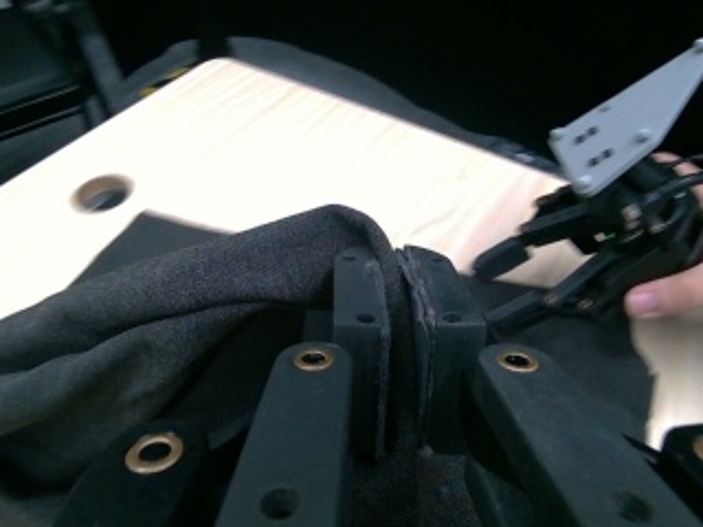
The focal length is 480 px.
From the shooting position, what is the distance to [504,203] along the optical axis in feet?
1.419

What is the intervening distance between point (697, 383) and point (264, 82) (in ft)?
1.633

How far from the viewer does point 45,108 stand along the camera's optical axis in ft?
2.973

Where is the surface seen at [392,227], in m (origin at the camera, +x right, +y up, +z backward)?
(0.034, 0.031, -0.408)

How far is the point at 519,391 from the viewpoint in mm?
66

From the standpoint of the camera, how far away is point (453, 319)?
0.084 m

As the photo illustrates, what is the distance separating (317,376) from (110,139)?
49.1cm

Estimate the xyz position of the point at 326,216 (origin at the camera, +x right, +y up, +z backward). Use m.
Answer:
(-0.006, 0.012, -0.120)

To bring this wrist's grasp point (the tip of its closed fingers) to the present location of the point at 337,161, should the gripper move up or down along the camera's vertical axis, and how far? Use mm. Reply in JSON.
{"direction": "up", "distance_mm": 94}

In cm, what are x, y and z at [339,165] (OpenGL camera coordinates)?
(-1.2, 9.4, -45.8)

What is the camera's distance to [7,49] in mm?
946

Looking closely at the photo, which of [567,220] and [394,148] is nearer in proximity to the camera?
[567,220]

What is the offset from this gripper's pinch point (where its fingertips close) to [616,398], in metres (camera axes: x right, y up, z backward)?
(0.173, -0.095, -0.210)

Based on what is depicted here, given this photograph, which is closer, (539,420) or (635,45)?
(539,420)

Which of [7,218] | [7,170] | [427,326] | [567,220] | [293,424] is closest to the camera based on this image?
[293,424]

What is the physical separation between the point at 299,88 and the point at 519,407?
20.93 inches

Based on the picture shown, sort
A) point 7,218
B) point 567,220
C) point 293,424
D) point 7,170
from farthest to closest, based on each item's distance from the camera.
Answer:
point 7,170
point 7,218
point 567,220
point 293,424

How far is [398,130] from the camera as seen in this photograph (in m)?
0.496

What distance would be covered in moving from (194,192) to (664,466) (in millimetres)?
424

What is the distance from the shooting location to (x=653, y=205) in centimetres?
25.4

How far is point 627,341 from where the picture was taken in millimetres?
344

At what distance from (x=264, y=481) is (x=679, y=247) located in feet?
0.957

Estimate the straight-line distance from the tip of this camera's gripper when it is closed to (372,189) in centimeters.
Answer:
33.6

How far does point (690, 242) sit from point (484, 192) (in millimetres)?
194

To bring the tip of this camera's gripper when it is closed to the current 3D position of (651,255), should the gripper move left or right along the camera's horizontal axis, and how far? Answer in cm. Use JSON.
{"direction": "right", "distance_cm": 16.5}

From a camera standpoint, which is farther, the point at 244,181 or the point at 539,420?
the point at 244,181

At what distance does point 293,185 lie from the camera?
438mm
